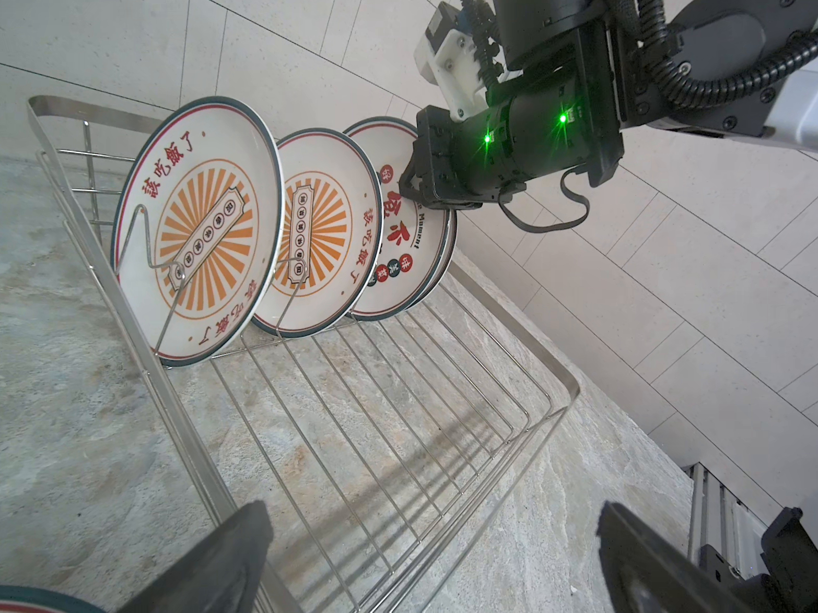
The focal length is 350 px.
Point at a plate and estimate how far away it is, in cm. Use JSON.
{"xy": [204, 178], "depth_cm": 26.4}
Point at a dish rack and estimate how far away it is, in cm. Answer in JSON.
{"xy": [385, 426], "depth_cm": 34.1}
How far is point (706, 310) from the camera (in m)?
0.605
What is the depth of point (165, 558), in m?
0.198
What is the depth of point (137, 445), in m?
0.229
